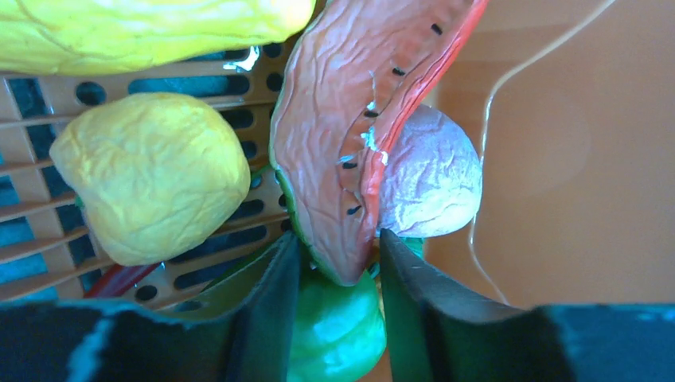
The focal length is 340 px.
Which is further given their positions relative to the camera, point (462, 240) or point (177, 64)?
point (462, 240)

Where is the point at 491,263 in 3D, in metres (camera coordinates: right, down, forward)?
(0.095, 0.046, 0.218)

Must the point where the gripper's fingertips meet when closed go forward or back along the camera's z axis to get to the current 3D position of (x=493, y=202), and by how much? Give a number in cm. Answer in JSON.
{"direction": "forward", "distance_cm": 5.8}

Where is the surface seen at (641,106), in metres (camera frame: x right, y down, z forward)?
(0.121, -0.035, 0.138)

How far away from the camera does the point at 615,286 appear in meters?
0.161

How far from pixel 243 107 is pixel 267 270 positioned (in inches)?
3.67

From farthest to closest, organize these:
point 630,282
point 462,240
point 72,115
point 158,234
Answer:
1. point 462,240
2. point 630,282
3. point 72,115
4. point 158,234

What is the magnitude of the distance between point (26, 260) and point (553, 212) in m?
0.241

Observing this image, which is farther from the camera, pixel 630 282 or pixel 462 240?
pixel 462 240

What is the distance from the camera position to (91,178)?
0.324ft

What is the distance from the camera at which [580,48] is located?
0.487 ft

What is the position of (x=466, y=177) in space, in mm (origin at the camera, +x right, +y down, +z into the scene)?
(55, -7, 153)

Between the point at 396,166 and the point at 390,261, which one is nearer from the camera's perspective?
the point at 390,261

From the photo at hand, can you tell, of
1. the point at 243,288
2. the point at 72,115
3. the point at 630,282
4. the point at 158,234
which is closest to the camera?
the point at 243,288

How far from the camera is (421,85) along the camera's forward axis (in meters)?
0.123

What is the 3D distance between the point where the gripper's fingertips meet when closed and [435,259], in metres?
0.129

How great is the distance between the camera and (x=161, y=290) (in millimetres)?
165

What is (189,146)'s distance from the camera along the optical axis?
0.107 metres

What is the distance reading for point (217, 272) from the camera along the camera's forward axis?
0.585ft

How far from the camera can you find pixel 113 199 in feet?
0.330

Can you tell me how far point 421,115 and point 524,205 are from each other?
0.088 meters

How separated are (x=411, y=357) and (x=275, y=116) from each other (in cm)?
9.3

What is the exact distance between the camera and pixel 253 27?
122 millimetres

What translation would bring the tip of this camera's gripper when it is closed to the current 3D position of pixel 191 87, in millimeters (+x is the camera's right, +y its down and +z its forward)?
(-64, -64, 1)

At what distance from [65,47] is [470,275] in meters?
0.234

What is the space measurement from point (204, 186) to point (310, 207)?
0.038 meters

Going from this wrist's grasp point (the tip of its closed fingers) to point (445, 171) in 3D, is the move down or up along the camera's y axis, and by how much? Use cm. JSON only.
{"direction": "up", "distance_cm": 2.7}
